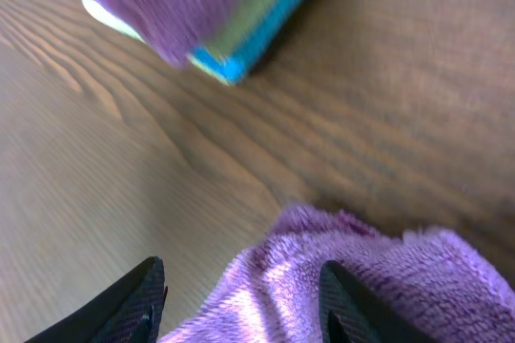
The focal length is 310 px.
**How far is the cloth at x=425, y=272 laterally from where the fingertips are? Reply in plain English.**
Something like 6 centimeters to the right.

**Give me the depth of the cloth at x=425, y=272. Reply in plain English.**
I'd say 10 centimeters.

